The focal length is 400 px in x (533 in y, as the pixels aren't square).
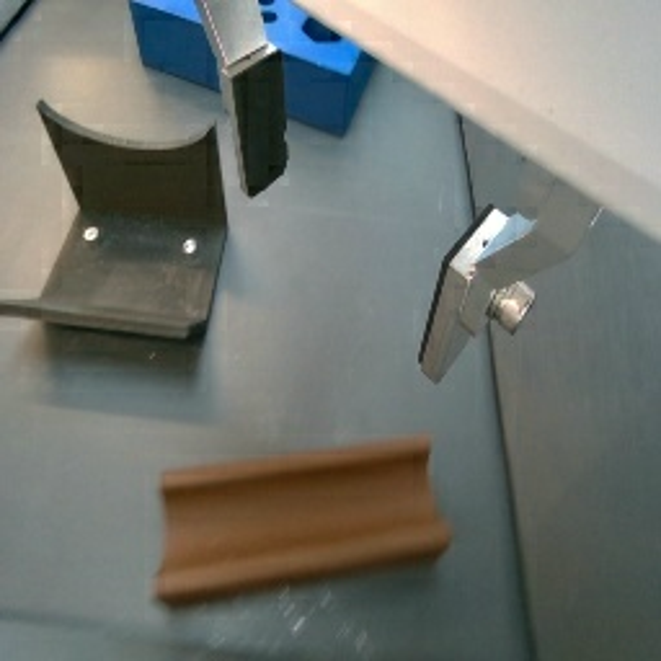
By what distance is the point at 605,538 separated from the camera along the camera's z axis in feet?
0.651

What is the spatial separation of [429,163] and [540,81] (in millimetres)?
336

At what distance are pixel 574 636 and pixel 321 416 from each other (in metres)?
0.158

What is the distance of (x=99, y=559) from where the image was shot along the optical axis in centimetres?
21.9

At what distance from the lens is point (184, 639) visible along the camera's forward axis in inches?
8.11

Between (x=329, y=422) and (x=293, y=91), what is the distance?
0.247 metres

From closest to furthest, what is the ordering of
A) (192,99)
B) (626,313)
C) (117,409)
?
1. (626,313)
2. (117,409)
3. (192,99)

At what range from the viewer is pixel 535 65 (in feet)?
0.215

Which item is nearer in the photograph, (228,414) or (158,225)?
(228,414)

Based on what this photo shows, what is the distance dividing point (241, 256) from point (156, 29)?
21.9cm

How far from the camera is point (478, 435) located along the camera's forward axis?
265mm

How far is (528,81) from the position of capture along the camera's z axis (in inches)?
2.63

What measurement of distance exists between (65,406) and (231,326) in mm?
111

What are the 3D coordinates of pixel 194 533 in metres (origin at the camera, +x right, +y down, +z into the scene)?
(-0.068, 0.081, 0.212)

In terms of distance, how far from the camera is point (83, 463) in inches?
9.48

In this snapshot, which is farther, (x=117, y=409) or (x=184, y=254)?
(x=184, y=254)

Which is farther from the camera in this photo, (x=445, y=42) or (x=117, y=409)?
(x=117, y=409)

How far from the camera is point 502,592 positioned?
22.4 cm

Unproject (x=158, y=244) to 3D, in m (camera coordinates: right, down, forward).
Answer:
(-0.126, -0.050, 0.309)

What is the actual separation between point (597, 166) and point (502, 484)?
219mm

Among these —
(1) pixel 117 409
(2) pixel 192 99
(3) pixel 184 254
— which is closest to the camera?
(1) pixel 117 409

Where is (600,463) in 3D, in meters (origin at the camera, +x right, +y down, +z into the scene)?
(0.147, 0.053, 0.211)

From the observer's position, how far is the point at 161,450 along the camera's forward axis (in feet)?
0.812
